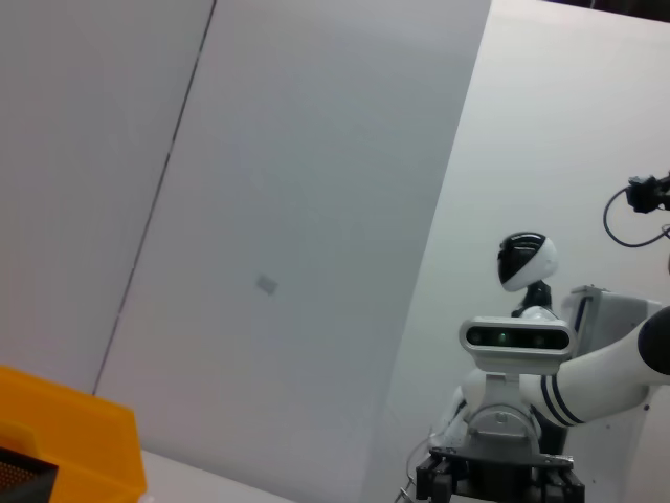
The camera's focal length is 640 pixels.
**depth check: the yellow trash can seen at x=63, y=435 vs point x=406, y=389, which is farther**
Point x=406, y=389

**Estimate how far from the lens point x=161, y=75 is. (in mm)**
Approx. 866mm

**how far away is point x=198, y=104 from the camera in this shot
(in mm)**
Approx. 925mm

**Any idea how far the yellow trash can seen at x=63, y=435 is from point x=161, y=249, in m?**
Approx. 0.38m

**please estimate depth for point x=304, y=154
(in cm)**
Approx. 90cm

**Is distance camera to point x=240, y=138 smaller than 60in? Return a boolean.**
True

